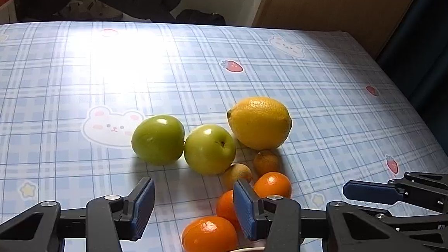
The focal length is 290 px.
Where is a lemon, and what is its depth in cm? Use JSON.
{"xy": [259, 123], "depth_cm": 27.0}
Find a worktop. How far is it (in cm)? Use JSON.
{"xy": [4, 125], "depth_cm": 25.2}
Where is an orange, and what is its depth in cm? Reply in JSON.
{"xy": [209, 236], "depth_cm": 20.2}
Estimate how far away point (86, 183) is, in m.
0.238
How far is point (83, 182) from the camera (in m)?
0.238
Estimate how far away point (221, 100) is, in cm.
34.1
